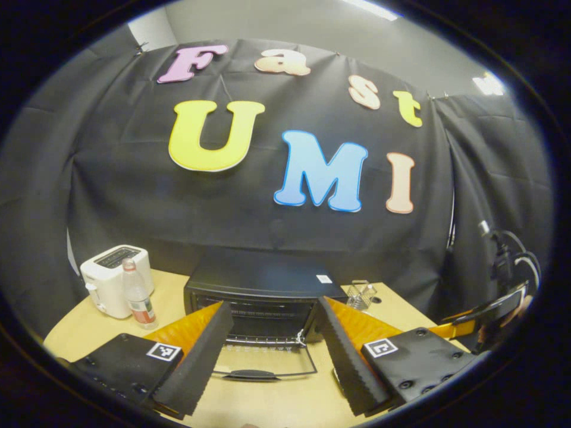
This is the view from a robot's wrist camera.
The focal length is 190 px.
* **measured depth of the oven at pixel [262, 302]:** 12.8 inches
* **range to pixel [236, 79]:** 22.9 inches
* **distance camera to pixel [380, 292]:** 27.2 inches
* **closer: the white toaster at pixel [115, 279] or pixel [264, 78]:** the white toaster at pixel [115, 279]
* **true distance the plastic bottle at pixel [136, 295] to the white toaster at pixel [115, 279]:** 3.1 inches
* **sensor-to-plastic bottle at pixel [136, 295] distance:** 11.1 inches
